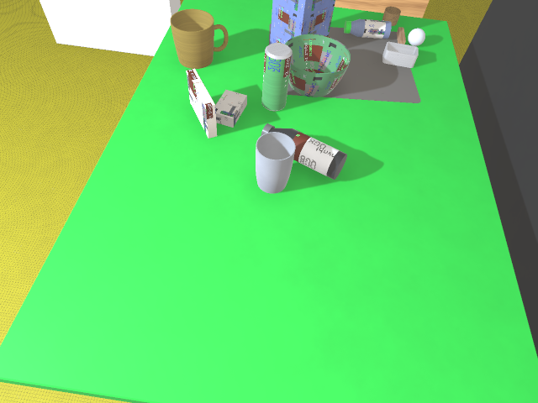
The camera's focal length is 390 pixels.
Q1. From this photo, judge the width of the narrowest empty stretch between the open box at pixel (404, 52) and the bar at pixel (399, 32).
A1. 0.04 metres

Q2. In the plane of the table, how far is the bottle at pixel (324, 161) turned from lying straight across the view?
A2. 32°

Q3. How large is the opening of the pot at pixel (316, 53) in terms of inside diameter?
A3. 0.14 metres

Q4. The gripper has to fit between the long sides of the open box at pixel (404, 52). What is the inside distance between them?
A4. 0.04 metres

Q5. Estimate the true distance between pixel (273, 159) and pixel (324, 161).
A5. 0.09 metres

